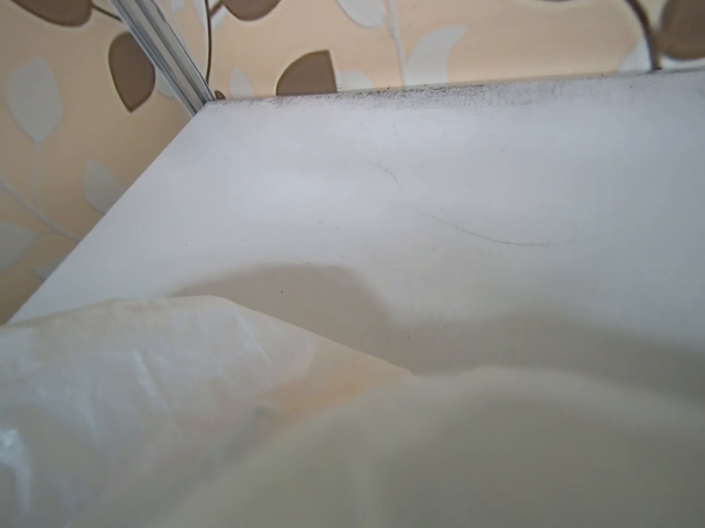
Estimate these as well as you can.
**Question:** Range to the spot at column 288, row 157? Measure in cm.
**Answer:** 27.4 centimeters

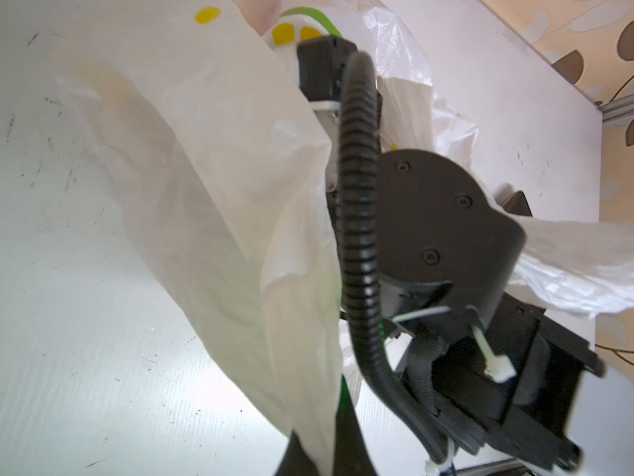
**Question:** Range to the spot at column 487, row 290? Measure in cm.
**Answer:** 8.3 centimeters

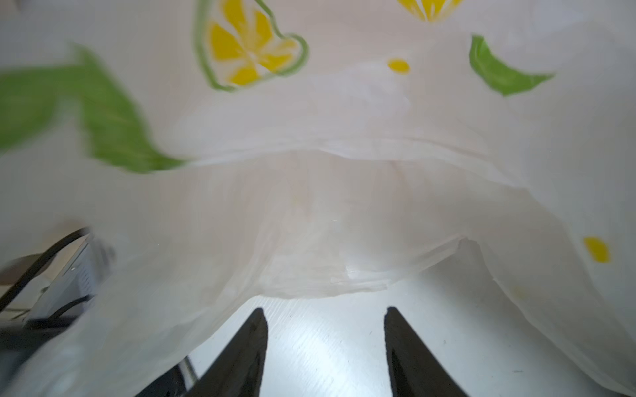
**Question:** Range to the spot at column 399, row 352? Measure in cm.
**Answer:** 7.4 centimeters

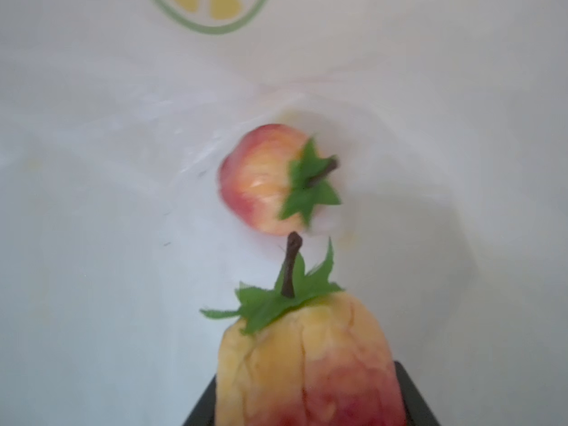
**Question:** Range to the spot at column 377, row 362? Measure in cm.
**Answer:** 6.9 centimeters

